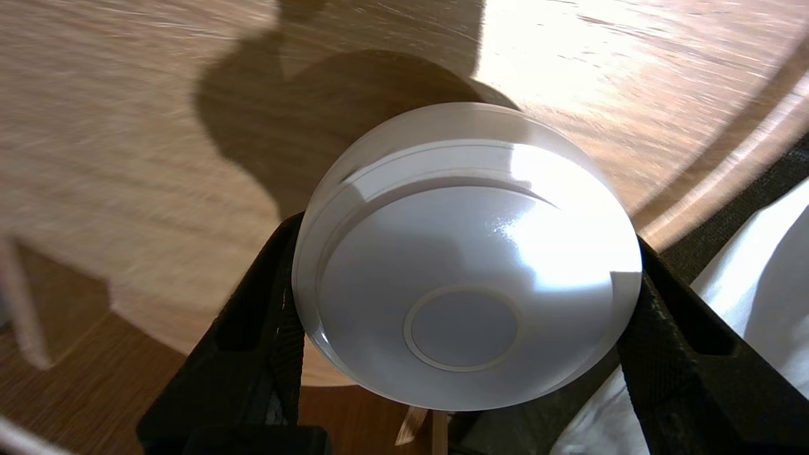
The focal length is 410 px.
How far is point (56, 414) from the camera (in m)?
0.283
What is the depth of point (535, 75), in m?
0.136
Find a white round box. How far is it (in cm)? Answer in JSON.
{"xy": [468, 264], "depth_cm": 8.0}
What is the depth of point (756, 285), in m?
0.427
